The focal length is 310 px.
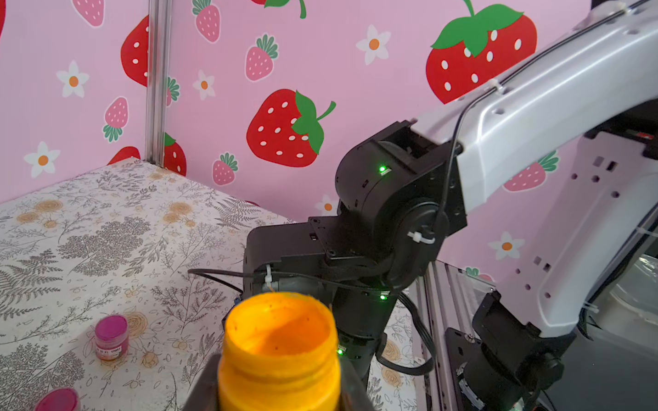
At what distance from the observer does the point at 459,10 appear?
1.726 feet

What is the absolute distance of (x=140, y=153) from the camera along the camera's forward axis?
2.375ft

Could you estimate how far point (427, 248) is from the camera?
216 mm

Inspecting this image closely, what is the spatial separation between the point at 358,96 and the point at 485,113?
1.374 feet

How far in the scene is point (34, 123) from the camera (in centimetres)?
46.2

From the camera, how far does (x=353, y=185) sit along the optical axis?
223mm

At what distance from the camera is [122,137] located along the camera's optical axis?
651 millimetres

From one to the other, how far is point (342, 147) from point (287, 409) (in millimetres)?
608

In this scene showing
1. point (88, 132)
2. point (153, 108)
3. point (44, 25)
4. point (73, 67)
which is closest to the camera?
point (44, 25)

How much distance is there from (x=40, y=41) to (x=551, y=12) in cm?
80.2

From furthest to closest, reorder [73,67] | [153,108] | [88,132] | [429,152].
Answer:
[153,108] → [88,132] → [73,67] → [429,152]

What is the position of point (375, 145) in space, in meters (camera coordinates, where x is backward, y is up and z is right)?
(-0.230, 0.041, 0.033)

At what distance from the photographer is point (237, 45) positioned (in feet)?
2.02

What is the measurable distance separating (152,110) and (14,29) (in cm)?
30.5

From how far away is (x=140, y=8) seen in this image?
0.58 m

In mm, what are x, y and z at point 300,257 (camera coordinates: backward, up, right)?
(-206, -32, -20)

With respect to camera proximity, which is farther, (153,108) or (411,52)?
(153,108)

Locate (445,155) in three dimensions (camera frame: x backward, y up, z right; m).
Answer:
(-0.207, 0.030, 0.073)

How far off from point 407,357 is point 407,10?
1.709 feet

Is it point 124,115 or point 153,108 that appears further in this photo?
point 153,108

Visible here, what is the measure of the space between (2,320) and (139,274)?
15.0 centimetres

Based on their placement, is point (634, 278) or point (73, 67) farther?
point (634, 278)

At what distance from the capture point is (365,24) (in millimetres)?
557
